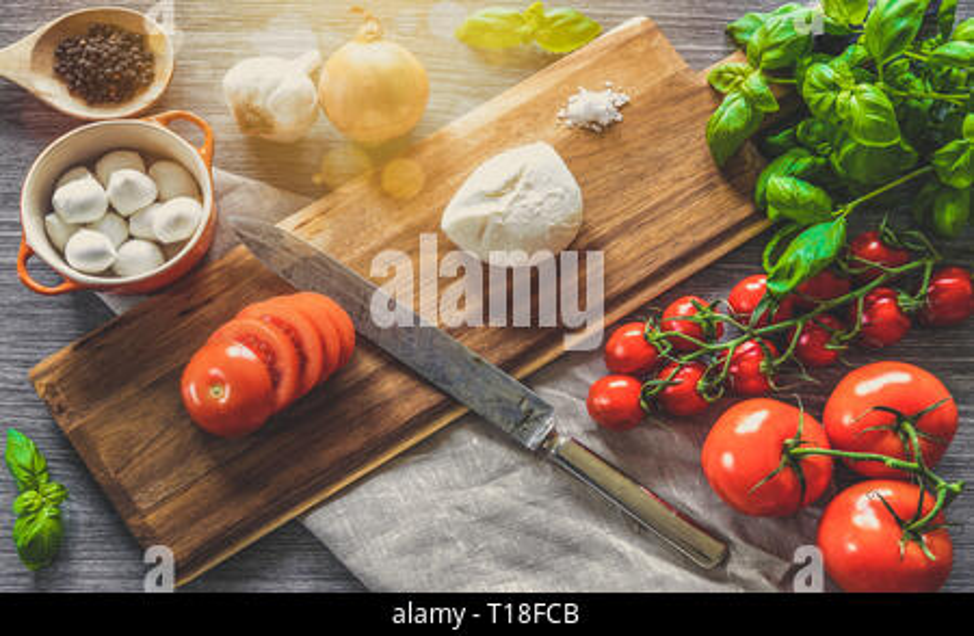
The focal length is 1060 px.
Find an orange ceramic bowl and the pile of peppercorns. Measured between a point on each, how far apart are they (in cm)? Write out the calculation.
Orange ceramic bowl: at (87, 154), depth ≈ 62.0 cm
Pile of peppercorns: at (104, 63), depth ≈ 64.9 cm
Gap in the image plane ≈ 6.0 cm
Depth gap = 64.9 - 62.0 = 2.9 cm
Distance = √(gap in the image plane² + depth gap²) = √(6.0² + 2.9²) = 6.7 cm
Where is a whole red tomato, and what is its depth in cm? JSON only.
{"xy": [882, 541], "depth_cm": 57.4}
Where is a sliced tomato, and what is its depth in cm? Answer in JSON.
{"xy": [295, 336], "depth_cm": 59.1}
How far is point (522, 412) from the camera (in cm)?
62.2
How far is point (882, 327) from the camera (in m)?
0.61
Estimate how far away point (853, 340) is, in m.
0.63
